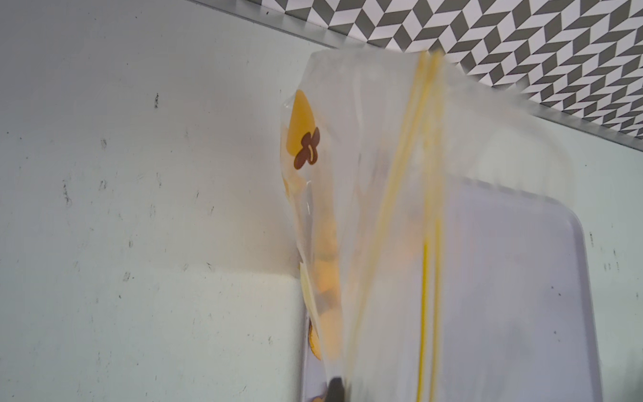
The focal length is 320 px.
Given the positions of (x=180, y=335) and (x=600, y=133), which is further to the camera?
(x=600, y=133)

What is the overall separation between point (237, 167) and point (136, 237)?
9.9 cm

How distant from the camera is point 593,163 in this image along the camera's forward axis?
50.9cm

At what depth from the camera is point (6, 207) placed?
23.5cm

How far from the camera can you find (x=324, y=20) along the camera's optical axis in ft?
1.191

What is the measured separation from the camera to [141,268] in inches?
10.03

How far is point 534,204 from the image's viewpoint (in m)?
0.436

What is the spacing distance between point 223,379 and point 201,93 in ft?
0.774

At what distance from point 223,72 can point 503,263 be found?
38.0cm

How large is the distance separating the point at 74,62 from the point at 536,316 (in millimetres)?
543

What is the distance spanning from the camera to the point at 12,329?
0.220 metres

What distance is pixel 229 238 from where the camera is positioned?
283 millimetres

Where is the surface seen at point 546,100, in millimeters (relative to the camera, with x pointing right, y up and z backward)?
(343, 143, -480)

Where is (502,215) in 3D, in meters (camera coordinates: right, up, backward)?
(0.235, -0.017, -0.408)

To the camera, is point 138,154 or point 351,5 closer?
point 138,154

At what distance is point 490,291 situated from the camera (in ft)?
1.224
